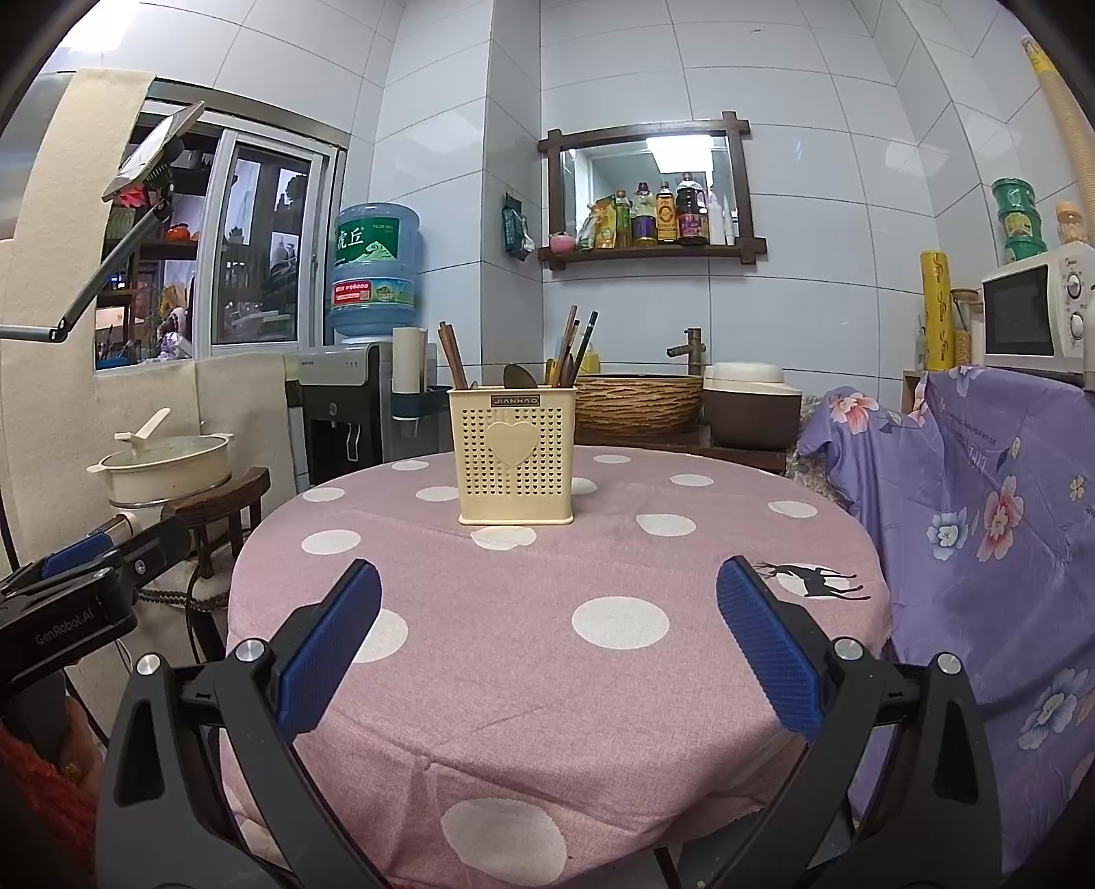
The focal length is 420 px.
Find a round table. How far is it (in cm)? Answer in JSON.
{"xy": [534, 657], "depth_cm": 24.5}
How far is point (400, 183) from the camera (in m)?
1.16
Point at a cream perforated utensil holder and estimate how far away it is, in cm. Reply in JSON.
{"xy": [515, 462], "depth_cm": 46.0}
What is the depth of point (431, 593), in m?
0.32
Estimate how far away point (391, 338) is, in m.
1.08
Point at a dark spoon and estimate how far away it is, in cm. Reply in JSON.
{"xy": [521, 377], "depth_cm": 48.0}
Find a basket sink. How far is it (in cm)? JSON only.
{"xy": [637, 404], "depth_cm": 96.5}
